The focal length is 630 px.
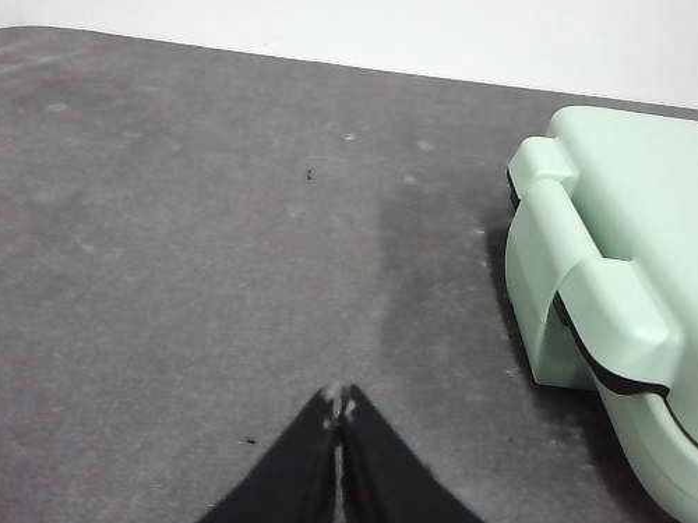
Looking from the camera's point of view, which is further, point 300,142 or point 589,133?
point 300,142

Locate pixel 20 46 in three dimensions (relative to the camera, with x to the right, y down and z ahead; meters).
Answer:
(-0.320, -0.209, 0.613)

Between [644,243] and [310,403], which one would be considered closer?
[310,403]

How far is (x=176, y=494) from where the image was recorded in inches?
9.10

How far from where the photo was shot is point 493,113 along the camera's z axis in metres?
0.610

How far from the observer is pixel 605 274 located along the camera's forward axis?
0.248m

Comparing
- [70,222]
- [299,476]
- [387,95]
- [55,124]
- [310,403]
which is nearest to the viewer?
[299,476]

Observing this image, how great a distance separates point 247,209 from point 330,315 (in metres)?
0.114

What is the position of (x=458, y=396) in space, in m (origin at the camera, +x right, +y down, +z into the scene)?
(0.050, 0.062, 0.290)

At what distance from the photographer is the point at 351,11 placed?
65.9cm

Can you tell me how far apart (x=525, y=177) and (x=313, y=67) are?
38.5cm

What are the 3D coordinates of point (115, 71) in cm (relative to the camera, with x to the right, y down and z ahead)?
(-21.6, -17.6, 58.3)

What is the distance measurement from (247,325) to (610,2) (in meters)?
0.554

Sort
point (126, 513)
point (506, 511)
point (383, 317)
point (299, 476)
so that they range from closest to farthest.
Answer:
point (299, 476)
point (126, 513)
point (506, 511)
point (383, 317)

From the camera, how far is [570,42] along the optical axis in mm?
679

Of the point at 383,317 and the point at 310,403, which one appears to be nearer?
the point at 310,403

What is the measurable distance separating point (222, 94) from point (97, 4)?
0.203 metres

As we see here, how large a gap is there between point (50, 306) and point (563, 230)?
243 mm

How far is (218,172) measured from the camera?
0.442 metres

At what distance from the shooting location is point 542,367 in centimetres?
29.4

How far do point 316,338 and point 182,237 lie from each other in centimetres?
11.2

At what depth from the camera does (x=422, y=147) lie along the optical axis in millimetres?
524

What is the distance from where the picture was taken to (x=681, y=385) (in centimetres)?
21.7
